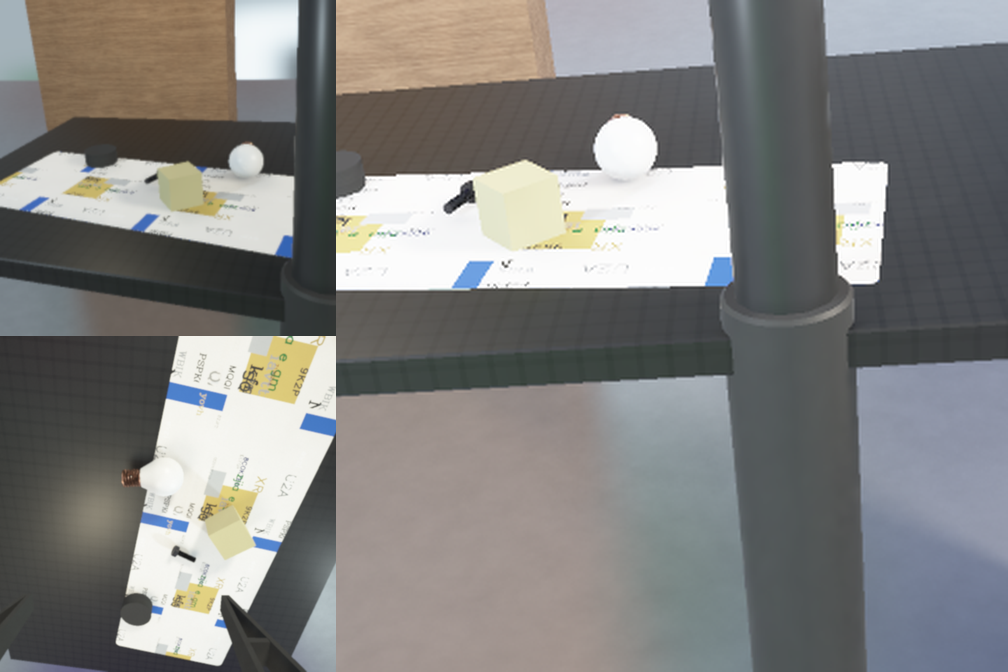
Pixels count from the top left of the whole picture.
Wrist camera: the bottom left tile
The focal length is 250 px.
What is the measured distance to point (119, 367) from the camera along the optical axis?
32.3 cm

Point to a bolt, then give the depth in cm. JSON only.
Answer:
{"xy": [182, 554], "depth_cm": 42.1}

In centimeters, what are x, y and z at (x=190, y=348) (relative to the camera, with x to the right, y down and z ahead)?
(2.8, -19.1, 31.2)

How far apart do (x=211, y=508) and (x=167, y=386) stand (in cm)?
18.8

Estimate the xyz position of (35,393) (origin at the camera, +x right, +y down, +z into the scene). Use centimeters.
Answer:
(-18.0, -15.0, 33.7)

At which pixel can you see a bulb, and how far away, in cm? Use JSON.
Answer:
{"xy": [156, 477], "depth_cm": 32.8}

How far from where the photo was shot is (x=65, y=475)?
15.13 inches

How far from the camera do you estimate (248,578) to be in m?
0.45

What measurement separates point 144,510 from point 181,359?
21.6 centimetres

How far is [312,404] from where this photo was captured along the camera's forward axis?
1.102 feet

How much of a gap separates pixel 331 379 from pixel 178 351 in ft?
0.63

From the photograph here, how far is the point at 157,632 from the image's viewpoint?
517 millimetres

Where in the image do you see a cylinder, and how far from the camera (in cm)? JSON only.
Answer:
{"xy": [136, 609], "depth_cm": 45.9}

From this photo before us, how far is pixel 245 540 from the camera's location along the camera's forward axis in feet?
1.20

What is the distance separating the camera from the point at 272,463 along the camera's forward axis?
0.37 meters

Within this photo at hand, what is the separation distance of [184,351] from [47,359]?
0.18m

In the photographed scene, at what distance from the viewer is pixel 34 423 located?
35.4 centimetres

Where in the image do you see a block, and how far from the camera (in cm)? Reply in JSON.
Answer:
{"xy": [229, 532], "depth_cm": 36.0}
